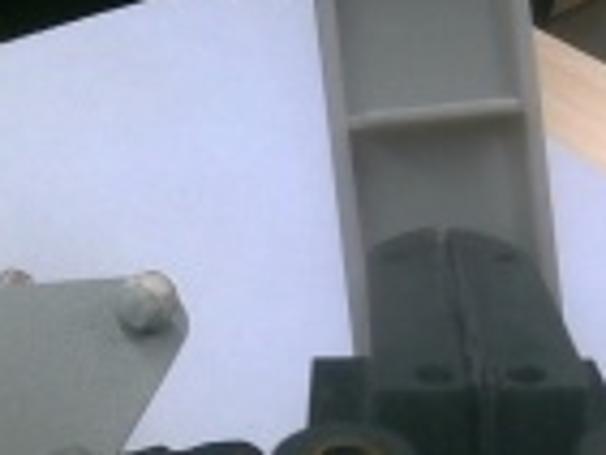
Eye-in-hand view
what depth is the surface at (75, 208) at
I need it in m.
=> about 0.34 metres
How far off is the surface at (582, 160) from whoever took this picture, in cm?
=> about 36 centimetres
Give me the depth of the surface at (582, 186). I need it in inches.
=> about 14 inches
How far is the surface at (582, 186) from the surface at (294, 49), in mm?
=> about 152 millimetres
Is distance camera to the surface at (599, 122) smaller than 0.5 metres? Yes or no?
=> yes
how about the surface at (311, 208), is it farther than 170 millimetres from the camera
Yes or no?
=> yes
